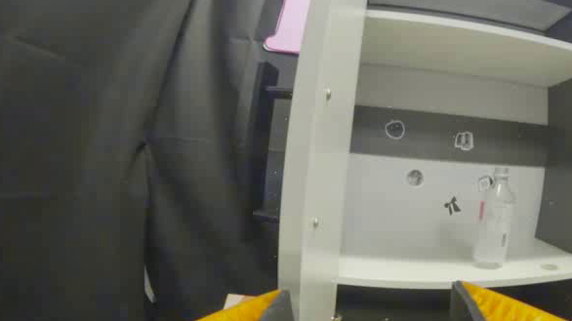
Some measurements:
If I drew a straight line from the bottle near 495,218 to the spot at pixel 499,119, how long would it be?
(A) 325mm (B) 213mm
A
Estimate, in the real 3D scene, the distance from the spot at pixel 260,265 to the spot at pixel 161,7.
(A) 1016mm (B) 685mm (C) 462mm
A
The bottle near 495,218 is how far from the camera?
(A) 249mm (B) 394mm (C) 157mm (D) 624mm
B
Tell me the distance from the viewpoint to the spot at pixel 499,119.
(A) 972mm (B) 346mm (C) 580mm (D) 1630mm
C
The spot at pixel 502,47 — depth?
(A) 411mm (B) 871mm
A
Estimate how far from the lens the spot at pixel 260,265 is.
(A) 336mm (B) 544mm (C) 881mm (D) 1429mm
C
